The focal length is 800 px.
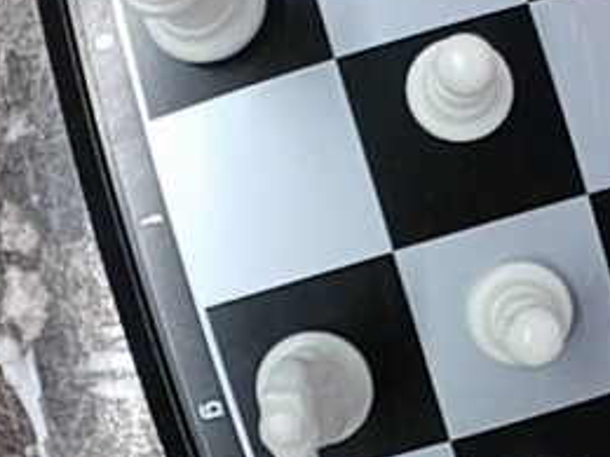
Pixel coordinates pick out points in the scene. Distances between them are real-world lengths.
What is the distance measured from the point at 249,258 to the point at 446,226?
0.031 m

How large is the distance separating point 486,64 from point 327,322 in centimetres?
4.6

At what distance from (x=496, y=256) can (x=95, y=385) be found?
0.262ft

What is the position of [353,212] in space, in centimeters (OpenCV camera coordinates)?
(0.7, -0.3, 12.4)

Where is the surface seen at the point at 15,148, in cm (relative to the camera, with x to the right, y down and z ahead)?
(-5.7, -1.6, 15.1)

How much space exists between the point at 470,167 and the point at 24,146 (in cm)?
8.6

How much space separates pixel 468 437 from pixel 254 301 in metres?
0.040

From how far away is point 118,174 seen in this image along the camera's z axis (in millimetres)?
131

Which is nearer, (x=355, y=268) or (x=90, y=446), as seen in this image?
(x=355, y=268)

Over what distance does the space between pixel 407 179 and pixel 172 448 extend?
59 millimetres

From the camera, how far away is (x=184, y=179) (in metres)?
0.128

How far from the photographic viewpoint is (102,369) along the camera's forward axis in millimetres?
149

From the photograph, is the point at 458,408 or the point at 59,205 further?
the point at 59,205

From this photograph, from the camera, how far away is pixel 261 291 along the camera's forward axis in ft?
0.417

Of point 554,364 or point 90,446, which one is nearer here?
point 554,364

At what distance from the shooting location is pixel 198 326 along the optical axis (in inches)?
5.07

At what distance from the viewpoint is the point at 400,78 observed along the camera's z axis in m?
0.123

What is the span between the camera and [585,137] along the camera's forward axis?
11.9cm

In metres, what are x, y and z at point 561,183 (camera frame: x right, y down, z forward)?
(0.039, -0.007, 0.119)

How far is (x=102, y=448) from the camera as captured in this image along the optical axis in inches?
5.90

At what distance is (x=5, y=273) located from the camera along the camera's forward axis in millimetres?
152
